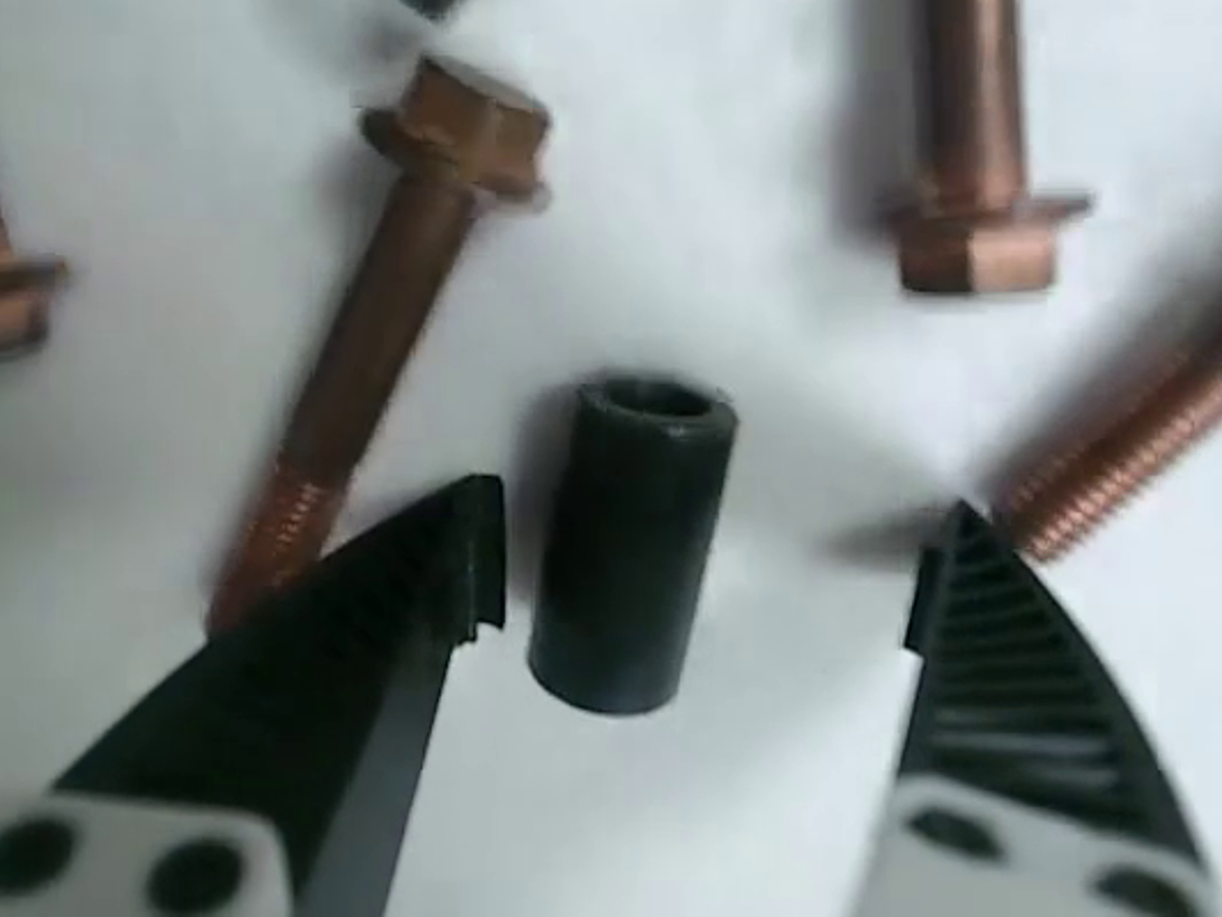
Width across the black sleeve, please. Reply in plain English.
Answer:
Close to 1.8 cm.
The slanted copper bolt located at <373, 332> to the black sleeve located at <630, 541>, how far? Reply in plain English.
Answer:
Estimated: 3.5 cm.
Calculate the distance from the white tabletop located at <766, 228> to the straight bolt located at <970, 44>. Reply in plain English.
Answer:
About 2.6 cm apart.
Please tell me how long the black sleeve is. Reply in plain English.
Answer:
around 3.7 cm
